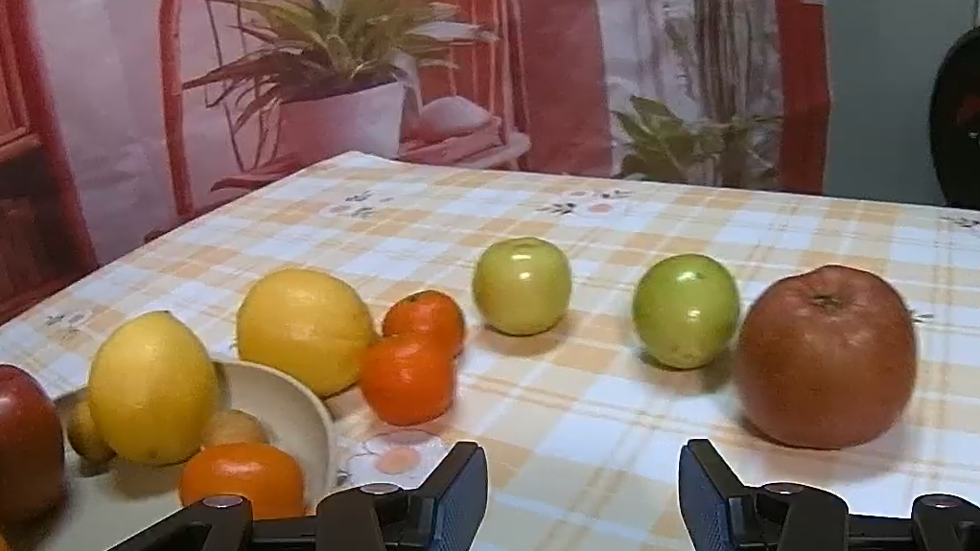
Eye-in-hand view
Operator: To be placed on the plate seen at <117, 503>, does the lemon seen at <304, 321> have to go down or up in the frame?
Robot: Down.
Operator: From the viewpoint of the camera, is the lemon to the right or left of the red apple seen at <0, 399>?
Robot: Right.
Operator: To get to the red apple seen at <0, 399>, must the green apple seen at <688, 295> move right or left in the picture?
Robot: Left.
